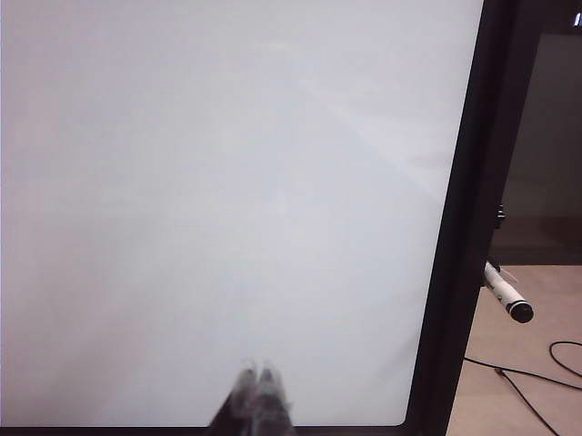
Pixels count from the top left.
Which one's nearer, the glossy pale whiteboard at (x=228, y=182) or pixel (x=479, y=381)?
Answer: When the glossy pale whiteboard at (x=228, y=182) and pixel (x=479, y=381) are compared by distance to the camera, the closer is the glossy pale whiteboard at (x=228, y=182).
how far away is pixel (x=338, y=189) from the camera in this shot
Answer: The distance between the lens and pixel (x=338, y=189) is 0.318 metres.
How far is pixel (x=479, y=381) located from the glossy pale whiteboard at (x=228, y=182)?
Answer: As the crow flies, pixel (x=479, y=381) to the glossy pale whiteboard at (x=228, y=182) is 1.551 metres.
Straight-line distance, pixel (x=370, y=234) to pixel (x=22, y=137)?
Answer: As the crow flies, pixel (x=370, y=234) to pixel (x=22, y=137) is 0.266 metres.
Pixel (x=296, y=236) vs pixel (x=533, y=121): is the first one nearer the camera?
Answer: yes
